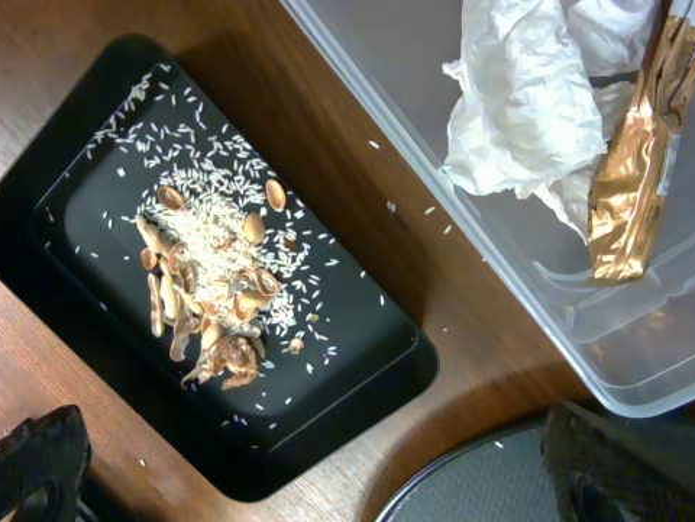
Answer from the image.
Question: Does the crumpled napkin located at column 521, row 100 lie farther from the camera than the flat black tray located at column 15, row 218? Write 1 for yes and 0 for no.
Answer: 0

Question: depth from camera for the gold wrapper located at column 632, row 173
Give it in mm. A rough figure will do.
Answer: 247

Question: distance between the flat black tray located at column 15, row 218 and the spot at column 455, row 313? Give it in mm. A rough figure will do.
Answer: 309

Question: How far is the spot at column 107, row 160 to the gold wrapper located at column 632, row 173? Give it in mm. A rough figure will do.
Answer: 312

